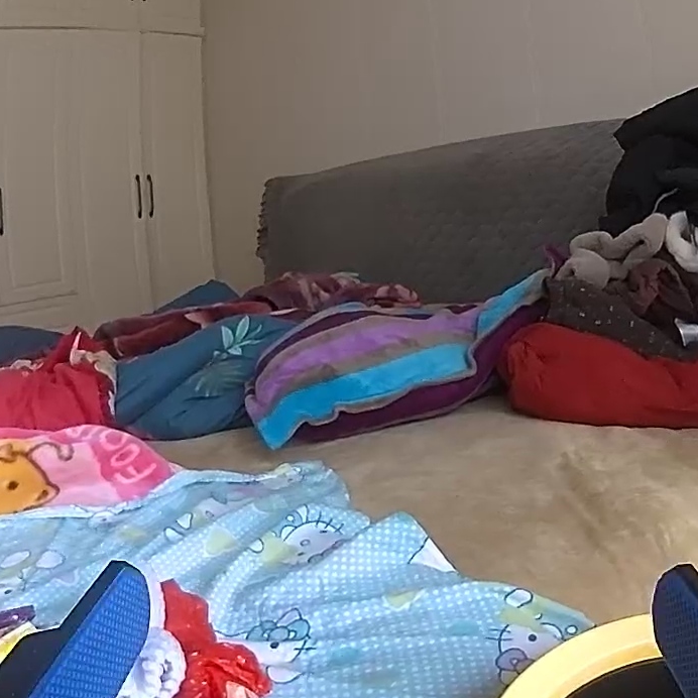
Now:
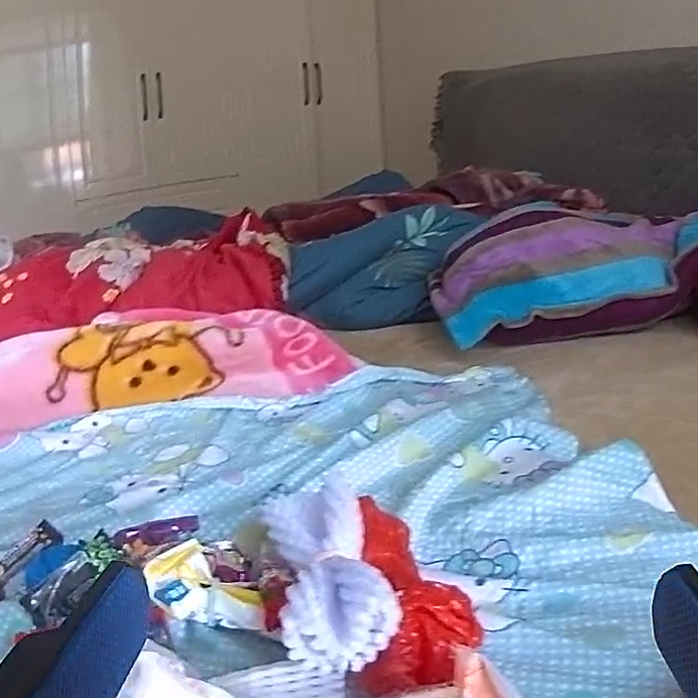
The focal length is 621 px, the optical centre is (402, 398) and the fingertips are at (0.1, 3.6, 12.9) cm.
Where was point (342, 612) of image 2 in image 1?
[141, 666]
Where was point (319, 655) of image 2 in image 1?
out of view
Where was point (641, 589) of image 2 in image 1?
[414, 637]
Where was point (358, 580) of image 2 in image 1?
[152, 640]
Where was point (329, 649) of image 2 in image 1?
[132, 695]
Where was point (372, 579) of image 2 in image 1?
[163, 638]
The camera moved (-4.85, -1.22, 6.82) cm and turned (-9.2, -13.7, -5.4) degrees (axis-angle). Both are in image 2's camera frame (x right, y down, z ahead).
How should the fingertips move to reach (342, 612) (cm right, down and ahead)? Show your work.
In image 1: (141, 666)
Lens distortion: too large to triangulate
Estimated depth ≈ 25.9 cm
Right of the camera ≈ -2.7 cm
Down from the camera ≈ 9.3 cm
Offset = (right, down, depth) - fingertips = (-2.7, 9.3, 25.9) - (0.1, 3.6, 12.9) = (-2.8, 5.7, 13.0) cm
Between the fingers? no
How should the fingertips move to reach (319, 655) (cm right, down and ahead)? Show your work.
In image 1: out of view, so can't triangulate
Estimated depth ≈ 25.0 cm
Right of the camera ≈ -3.6 cm
Down from the camera ≈ 11.1 cm
Offset = (right, down, depth) - fingertips = (-3.6, 11.1, 25.0) - (0.1, 3.6, 12.9) = (-3.7, 7.5, 12.1) cm
Between the fingers? no
